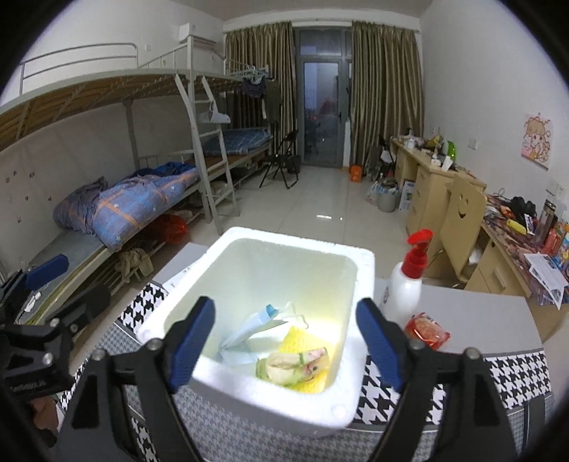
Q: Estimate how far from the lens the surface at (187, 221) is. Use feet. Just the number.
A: 6.4
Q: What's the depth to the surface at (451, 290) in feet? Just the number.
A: 1.2
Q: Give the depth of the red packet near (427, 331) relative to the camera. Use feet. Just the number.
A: 0.9
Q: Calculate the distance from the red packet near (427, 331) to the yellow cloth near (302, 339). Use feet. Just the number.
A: 0.7
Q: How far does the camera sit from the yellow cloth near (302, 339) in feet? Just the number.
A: 0.8
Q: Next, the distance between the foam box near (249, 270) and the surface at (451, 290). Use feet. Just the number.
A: 1.4
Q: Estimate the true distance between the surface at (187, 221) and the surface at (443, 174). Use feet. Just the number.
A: 7.4
